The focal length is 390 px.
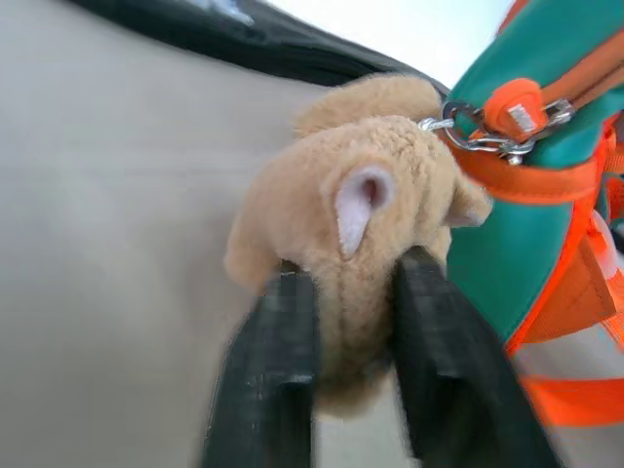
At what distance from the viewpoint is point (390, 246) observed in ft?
0.26

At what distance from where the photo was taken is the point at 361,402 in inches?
3.31

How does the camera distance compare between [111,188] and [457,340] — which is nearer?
[457,340]

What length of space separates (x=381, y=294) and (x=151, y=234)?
0.478ft

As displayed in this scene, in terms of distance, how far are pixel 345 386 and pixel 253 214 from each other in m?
0.05

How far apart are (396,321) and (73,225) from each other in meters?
0.16

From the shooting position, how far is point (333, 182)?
0.08 metres

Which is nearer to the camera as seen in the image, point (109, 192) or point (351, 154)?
point (351, 154)

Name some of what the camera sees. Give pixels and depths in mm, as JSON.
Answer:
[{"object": "tan plush toy", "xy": [360, 224], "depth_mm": 77}]

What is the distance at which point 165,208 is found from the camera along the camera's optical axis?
0.21 metres

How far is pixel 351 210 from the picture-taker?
7.6 centimetres

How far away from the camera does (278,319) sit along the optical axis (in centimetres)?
6.7

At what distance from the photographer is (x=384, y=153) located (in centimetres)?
8.2

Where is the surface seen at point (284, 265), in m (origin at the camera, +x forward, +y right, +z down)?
(0.085, -0.006, 0.007)

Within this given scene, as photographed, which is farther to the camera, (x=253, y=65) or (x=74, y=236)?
(x=253, y=65)

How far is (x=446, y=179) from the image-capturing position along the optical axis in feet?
0.29

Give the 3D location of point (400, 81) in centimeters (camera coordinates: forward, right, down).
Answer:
(13.9, 3.2, -5.6)
